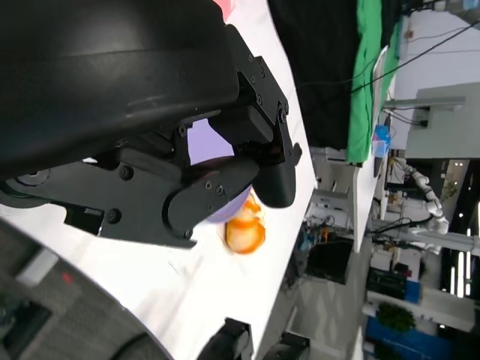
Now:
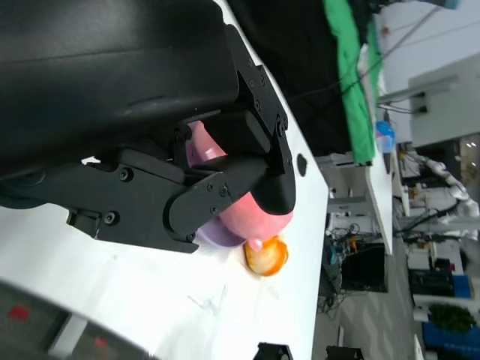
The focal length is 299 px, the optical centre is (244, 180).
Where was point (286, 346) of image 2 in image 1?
[249, 325]
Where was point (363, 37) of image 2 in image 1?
[386, 39]
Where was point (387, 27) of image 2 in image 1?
[412, 31]
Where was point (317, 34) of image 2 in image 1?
[343, 26]
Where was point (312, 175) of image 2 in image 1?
[304, 165]
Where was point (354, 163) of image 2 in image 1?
[345, 161]
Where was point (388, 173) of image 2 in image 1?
[375, 176]
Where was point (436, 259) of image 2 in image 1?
[397, 263]
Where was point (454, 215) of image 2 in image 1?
[424, 229]
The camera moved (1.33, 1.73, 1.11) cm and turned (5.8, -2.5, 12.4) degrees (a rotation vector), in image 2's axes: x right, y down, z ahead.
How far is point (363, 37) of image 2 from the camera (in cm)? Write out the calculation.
Same point in image 1: (386, 39)
Lens distortion: small
With the camera's turn undone = (386, 39) rotated by (-5.8, 2.5, -12.4) degrees = (365, 45)
Disparity in y = 45 - 37 = 8 px, too small to triangulate
Depth by eye: about 109.5 cm
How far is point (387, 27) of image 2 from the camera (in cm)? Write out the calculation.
Same point in image 1: (412, 31)
Lens distortion: small
With the camera's turn undone = (412, 31) rotated by (-5.8, 2.5, -12.4) degrees = (388, 32)
Disparity in y = 32 - 27 = 5 px, too small to triangulate
Depth by eye: about 163.7 cm
